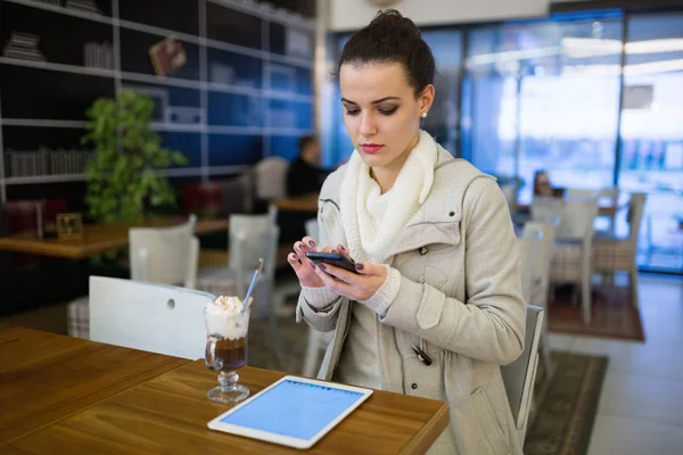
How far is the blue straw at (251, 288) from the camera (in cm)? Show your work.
Opposite edges: (263, 258), (241, 312)
Physical size: about 11.8 cm
Size in pixels = sqrt((263 - 241)^2 + (312 - 258)^2) = 58 px
Focal length: about 640 px
Distance from the camera = focal length * physical size / size in pixels = 640 * 11.8 / 58 = 130.2 cm
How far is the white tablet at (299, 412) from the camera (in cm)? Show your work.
Opposite edges: (207, 425), (372, 391)
Physical size: about 29.9 cm
Size in pixels = sqrt((372 - 207)^2 + (425 - 391)^2) = 168 px
Distance from the camera = focal length * physical size / size in pixels = 640 * 29.9 / 168 = 113.9 cm
